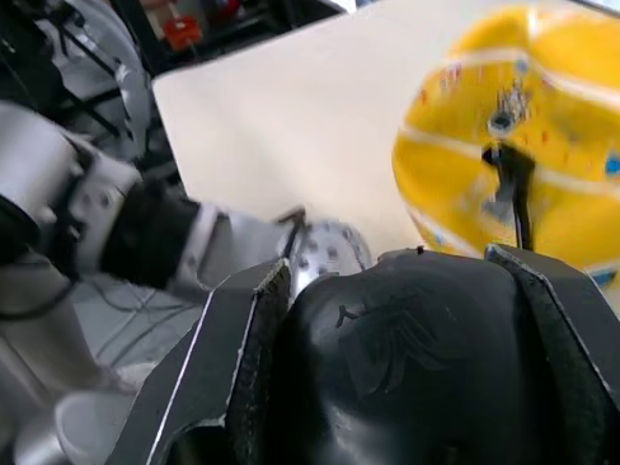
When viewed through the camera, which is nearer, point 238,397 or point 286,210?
point 238,397

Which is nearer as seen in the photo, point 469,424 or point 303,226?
point 469,424

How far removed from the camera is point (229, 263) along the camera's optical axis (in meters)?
0.283

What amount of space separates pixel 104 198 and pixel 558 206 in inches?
9.43

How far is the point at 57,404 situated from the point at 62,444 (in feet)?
0.118

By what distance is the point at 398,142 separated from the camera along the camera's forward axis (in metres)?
0.325

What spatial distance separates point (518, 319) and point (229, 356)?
0.137 ft

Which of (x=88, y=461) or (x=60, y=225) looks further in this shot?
(x=88, y=461)

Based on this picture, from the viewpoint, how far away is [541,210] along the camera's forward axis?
26.3cm

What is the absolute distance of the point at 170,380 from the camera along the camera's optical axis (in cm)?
6.3

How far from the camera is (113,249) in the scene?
265 mm

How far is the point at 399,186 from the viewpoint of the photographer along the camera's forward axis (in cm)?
32.2

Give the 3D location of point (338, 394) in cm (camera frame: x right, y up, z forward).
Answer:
(0.4, -2.1, 6.6)

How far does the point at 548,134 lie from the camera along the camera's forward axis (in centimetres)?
27.6

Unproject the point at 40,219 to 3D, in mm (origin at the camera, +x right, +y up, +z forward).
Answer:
(-131, 6, 248)

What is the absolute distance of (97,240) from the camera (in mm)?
261

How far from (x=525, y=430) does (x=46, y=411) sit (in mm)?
457

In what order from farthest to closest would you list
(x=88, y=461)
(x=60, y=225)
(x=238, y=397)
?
(x=88, y=461) > (x=60, y=225) > (x=238, y=397)

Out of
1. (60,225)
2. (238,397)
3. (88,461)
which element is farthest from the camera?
(88,461)

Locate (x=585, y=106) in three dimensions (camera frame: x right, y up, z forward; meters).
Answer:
(0.139, 0.064, 0.244)

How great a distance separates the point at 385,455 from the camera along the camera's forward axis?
6.0cm

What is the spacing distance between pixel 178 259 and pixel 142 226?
0.025 metres

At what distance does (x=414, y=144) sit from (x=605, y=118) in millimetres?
114
